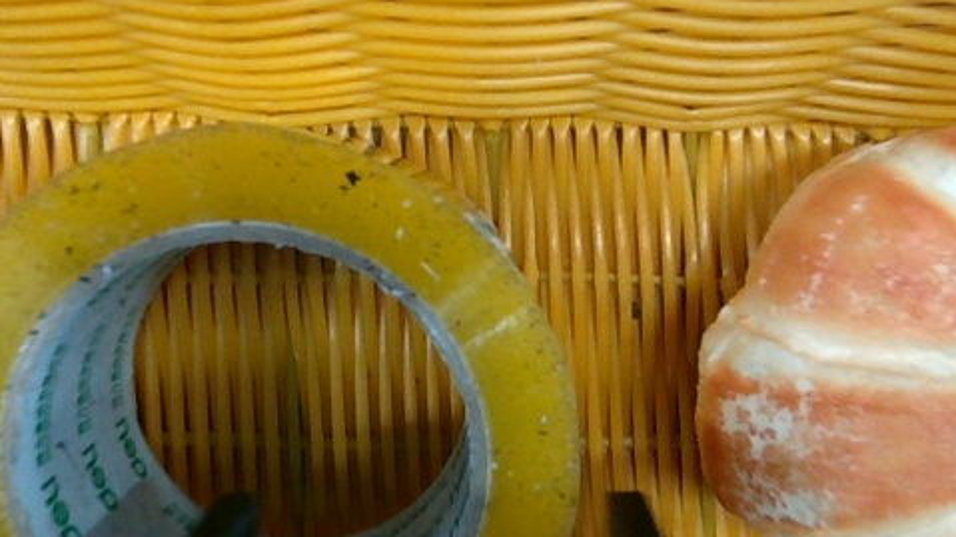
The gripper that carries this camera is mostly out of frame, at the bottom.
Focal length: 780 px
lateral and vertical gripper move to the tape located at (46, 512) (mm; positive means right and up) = -67, 14
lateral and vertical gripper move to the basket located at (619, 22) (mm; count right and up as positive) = 34, 100
